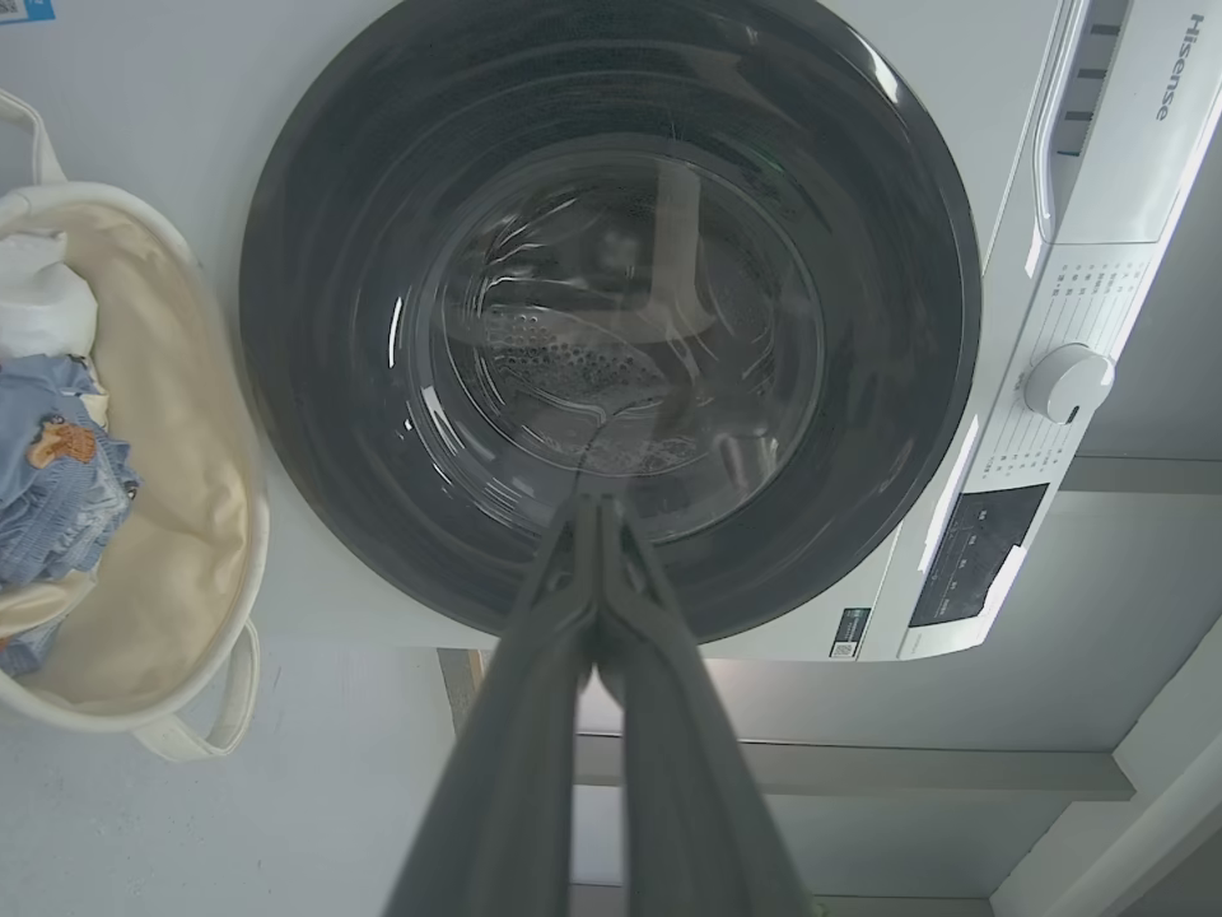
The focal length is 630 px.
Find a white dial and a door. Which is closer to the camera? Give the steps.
White dial: pixel (1064, 381), depth ≈ 43.2 cm
Door: pixel (614, 320), depth ≈ 48.5 cm
Compare the depths: 43.2 < 48.5
Closer to the camera: white dial
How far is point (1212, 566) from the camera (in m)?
1.872
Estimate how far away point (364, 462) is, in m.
0.462
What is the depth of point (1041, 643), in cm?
208.4
